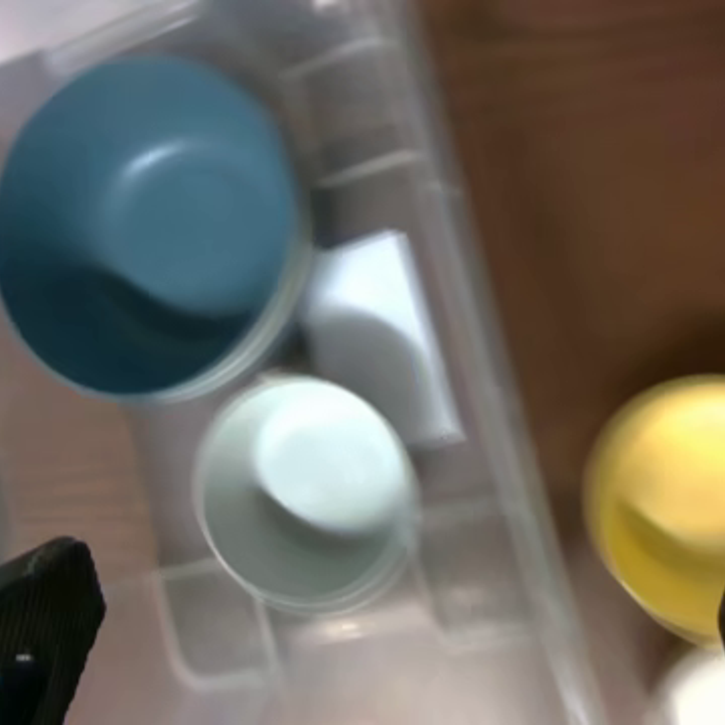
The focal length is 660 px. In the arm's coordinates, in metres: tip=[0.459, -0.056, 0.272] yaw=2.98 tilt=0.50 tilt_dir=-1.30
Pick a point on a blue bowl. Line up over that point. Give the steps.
Blue bowl: pixel (150, 244)
Where the gripper would land: (514, 431)
Offset right in the picture ≈ -0.207 m
Offset up in the picture ≈ 0.106 m
Picture right, in the arm's axes = (cos(yaw), sin(yaw)) = (cos(2.98), sin(2.98)) = (-0.987, 0.161)
Picture up, in the arm's axes = (-sin(yaw), cos(yaw)) = (-0.161, -0.987)
Move = offset right · picture right + offset up · picture up = -0.207 · (-0.987, 0.161) + 0.106 · (-0.161, -0.987) = (0.187, -0.138) m
New position = tip + move = (0.459, -0.056) + (0.187, -0.138) = (0.646, -0.194) m
Distance to move = √(0.187² + (-0.138)²) = 0.232 m
Already lined up (within 0.02 m)? 0.232 ≥ 0.02, so no
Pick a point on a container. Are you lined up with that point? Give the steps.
Container: pixel (47, 462)
Where the gripper would land: (514, 431)
Offset right in the picture ≈ -0.316 m
Offset up in the picture ≈ -0.030 m
Picture right, in the arm's axes = (cos(yaw), sin(yaw)) = (cos(2.98), sin(2.98)) = (-0.987, 0.161)
Picture up, in the arm's axes = (-sin(yaw), cos(yaw)) = (-0.161, -0.987)
Move = offset right · picture right + offset up · picture up = -0.316 · (-0.987, 0.161) + (-0.030) · (-0.161, -0.987) = (0.317, -0.021) m
New position = tip + move = (0.459, -0.056) + (0.317, -0.021) = (0.776, -0.077) m
Distance to move = √(0.317² + (-0.021)²) = 0.318 m
Lined up (within 0.02 m)? 0.318 ≥ 0.02, so no
